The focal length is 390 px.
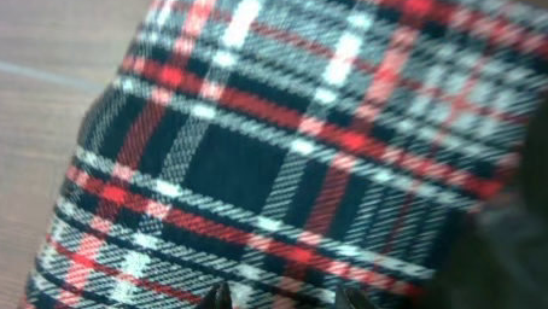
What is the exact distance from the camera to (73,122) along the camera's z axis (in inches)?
7.83

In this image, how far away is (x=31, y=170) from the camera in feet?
0.67

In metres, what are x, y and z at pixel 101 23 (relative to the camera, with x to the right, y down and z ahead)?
(-0.085, -0.065, 0.199)

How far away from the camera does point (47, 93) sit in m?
0.20

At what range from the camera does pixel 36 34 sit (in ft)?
0.69

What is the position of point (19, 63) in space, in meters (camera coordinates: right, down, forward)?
(-0.133, -0.048, 0.211)

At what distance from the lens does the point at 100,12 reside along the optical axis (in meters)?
0.20

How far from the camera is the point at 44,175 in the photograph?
200 mm

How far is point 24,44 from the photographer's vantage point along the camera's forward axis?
0.692ft

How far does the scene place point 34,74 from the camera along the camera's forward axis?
0.21 m

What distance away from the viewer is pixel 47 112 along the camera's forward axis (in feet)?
0.67

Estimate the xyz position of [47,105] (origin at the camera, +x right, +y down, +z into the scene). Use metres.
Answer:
(-0.114, -0.025, 0.203)
